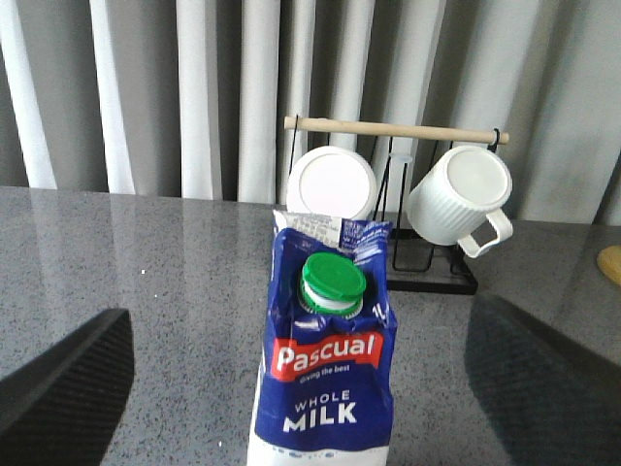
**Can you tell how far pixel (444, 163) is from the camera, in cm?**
46.6 cm or so.

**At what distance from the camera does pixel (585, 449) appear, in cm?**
Its depth is about 6.7 cm.

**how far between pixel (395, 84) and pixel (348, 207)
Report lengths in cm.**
Around 26.3 cm.

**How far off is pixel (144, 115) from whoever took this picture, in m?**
Somewhere near 0.659 m.

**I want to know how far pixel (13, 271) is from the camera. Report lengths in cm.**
Pixel (13, 271) sits about 51.7 cm away.

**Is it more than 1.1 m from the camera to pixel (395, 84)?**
no

